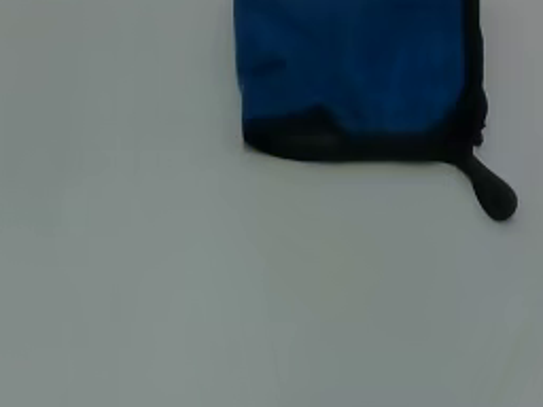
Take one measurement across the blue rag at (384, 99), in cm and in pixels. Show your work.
Real size ~ 11.1 cm
Edges: (243, 104), (485, 97)
Size in the image = sqrt((485 - 243)**2 + (104 - 97)**2) = 242 px
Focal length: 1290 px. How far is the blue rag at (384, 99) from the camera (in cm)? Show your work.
Depth = focal length * real size / size in the image = 1290 * 11.1 / 242 = 59.2 cm
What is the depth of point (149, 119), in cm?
60.0
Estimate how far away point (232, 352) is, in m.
0.537
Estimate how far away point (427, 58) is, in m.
0.603
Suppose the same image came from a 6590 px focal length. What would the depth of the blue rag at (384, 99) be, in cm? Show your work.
Depth = focal length * real size / size in the image = 6590 * 11.1 / 242 = 302.3 cm
